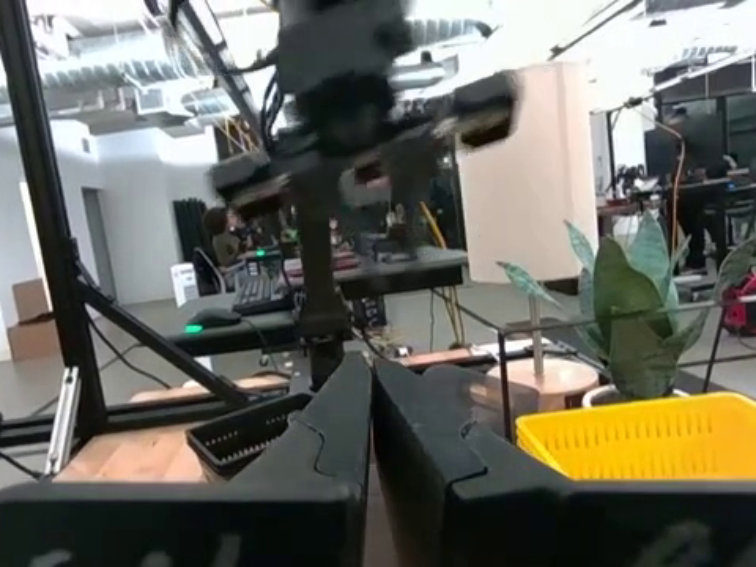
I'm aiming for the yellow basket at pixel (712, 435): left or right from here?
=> right
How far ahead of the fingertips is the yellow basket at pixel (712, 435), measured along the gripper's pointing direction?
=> roughly 20.1 cm
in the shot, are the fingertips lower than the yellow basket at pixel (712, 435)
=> no
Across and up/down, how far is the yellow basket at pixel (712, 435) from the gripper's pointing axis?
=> right: 26.2 cm and down: 16.7 cm
